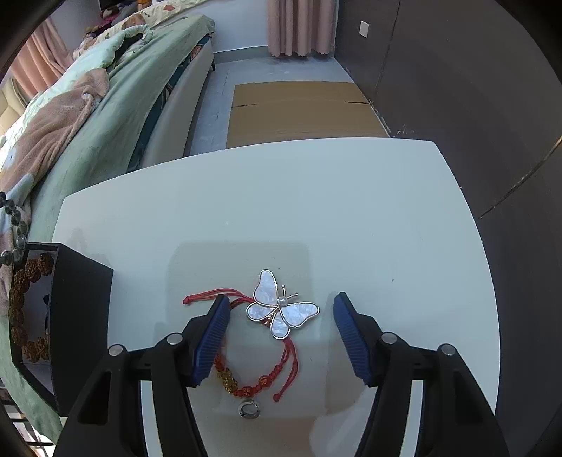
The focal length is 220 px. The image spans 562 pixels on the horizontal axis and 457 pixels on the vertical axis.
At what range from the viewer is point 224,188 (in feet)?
0.511

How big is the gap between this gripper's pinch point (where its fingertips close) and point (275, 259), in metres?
0.026

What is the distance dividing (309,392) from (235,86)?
1300 mm

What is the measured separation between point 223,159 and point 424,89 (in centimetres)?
75.2

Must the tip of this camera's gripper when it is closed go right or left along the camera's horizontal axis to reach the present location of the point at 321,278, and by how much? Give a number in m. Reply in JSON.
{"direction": "right", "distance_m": 0.024}

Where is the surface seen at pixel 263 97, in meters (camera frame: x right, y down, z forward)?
(-0.084, -0.700, 0.890)

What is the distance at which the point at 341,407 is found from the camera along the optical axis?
100 millimetres

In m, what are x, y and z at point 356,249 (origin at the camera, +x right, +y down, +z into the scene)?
(0.050, 0.006, 0.135)

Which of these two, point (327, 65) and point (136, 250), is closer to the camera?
point (136, 250)

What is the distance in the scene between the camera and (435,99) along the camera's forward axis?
1.444 ft

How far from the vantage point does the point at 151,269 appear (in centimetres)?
13.5

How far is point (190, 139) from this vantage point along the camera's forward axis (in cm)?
78.7

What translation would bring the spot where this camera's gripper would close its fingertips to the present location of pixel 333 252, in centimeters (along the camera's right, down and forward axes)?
(3.3, -2.9, 0.6)

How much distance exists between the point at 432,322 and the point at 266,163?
0.171 m

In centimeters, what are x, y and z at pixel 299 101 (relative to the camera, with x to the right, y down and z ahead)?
(8.7, -66.4, 87.1)

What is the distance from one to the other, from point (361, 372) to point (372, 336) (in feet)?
0.048

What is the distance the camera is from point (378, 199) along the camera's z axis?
0.148m

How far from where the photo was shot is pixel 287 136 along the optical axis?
0.773 meters

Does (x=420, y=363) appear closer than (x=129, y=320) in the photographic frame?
Yes

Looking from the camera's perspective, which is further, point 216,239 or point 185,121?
point 185,121

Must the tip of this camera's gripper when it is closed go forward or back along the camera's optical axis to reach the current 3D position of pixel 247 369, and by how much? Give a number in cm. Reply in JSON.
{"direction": "back", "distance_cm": 1.8}

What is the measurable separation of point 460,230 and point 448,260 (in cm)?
3.3

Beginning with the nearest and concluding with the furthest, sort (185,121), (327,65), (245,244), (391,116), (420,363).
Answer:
1. (420,363)
2. (245,244)
3. (185,121)
4. (391,116)
5. (327,65)

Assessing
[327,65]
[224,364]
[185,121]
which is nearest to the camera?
[224,364]

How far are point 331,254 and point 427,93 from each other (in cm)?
74.9

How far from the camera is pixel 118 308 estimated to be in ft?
0.406

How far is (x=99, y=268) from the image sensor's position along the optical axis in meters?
0.117
